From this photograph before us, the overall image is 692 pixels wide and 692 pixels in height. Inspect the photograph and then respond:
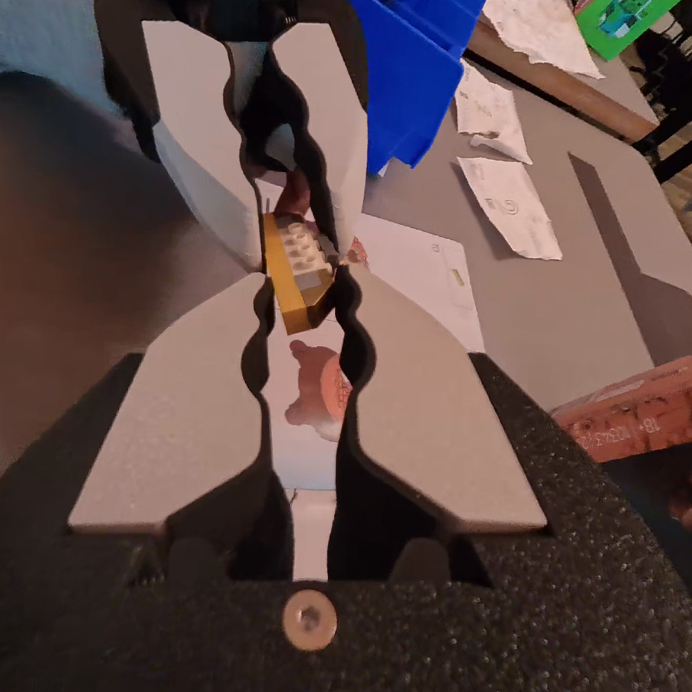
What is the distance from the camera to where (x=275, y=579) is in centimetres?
20.2

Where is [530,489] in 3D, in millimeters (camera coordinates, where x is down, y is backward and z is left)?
(21, -72, -27)

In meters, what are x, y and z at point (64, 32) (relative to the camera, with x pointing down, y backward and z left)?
(-0.146, -0.185, 0.132)

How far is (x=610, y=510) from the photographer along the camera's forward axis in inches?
2.77

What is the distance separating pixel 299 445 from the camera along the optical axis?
22.6 centimetres

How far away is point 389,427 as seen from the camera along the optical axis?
7.9cm

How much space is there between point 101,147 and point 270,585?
27.3 centimetres

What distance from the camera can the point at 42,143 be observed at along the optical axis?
0.225 m

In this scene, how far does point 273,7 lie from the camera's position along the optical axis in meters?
0.155

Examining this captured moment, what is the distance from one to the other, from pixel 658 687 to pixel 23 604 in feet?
0.236

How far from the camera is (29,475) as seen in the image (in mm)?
67

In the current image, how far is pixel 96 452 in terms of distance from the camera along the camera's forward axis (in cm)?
7.1

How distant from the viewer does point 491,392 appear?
3.46 inches

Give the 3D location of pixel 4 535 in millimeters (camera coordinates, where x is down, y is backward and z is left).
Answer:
(25, -60, 47)

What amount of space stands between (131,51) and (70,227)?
0.117 metres
